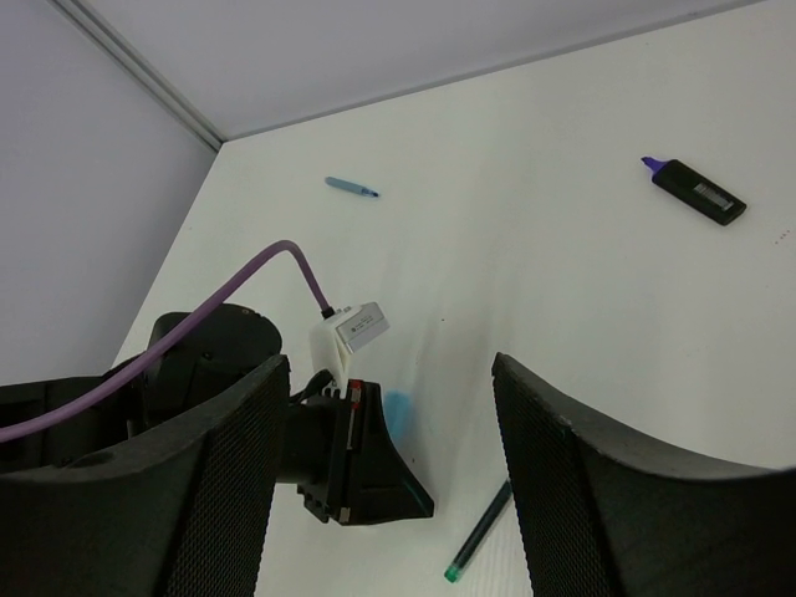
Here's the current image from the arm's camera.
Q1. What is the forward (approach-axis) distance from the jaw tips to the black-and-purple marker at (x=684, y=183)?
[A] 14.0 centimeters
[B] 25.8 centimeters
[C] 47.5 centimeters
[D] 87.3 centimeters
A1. [B]

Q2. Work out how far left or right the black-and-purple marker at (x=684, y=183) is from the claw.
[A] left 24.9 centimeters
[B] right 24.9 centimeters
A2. [B]

